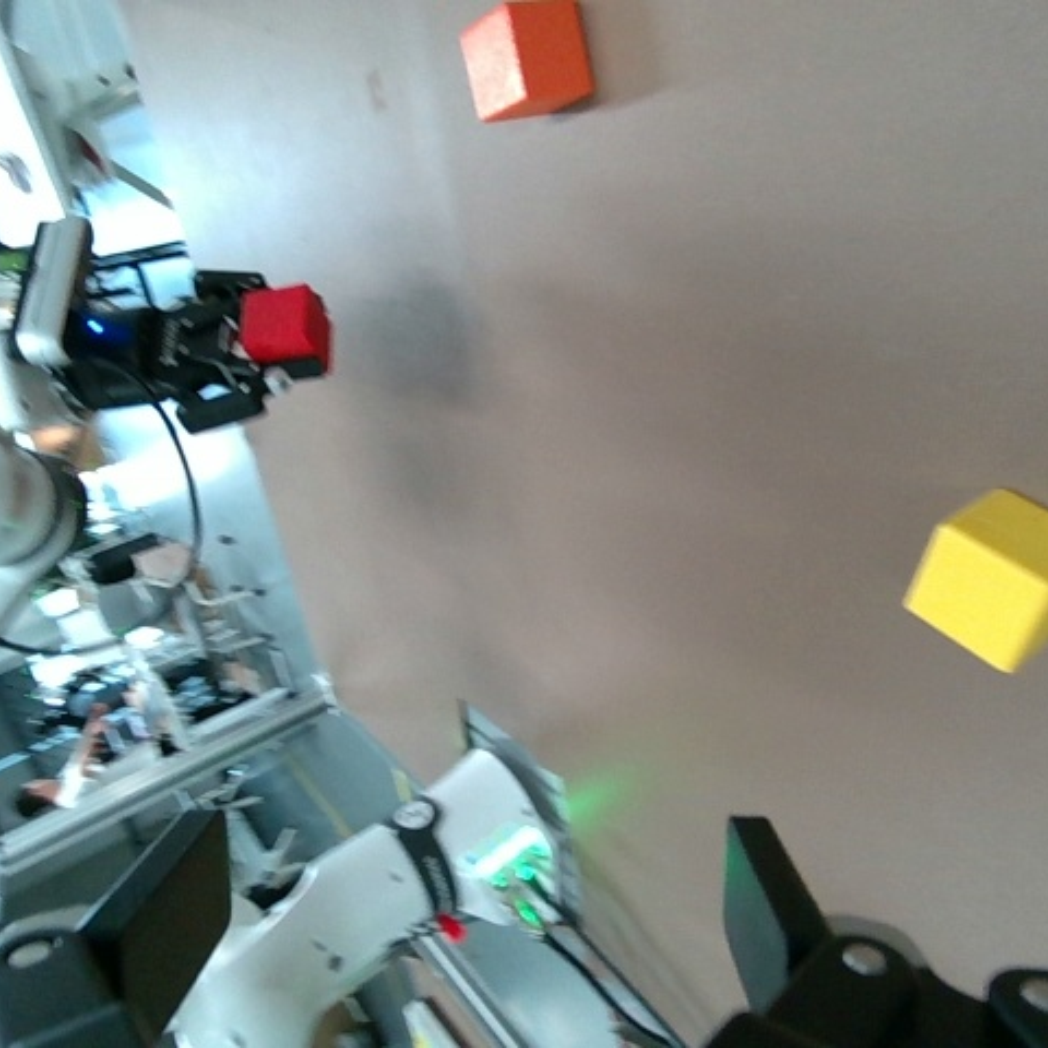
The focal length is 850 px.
Q: If a reach ended at the red block near (287,328) instead of the yellow cube near (1005,577), which way must the arm go to fix it, right or left?
A: Right.
Q: Measured horizontally, which is nearer the right border of the photo: the red block near (287,328) or the orange cube near (525,53)?
A: The orange cube.
Q: Suppose the robot wants the yellow cube near (1005,577) dead centre in its view. Should it rotate the camera left or right?
A: Right.
